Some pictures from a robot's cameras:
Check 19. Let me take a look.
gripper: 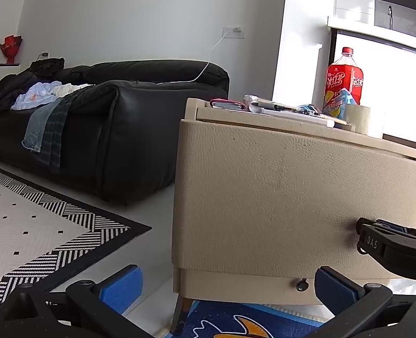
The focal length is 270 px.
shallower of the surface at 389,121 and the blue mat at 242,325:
blue mat at 242,325
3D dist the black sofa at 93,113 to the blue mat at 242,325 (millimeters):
917
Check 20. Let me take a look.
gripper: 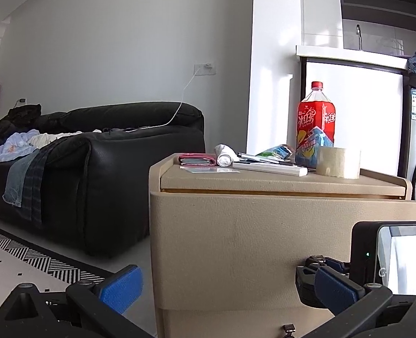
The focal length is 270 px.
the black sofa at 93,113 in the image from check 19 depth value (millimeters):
1010
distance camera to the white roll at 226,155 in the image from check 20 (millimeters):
553
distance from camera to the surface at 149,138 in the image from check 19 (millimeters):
1050
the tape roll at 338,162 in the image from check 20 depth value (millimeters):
462
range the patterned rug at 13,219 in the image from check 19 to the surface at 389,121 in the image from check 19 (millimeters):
1625
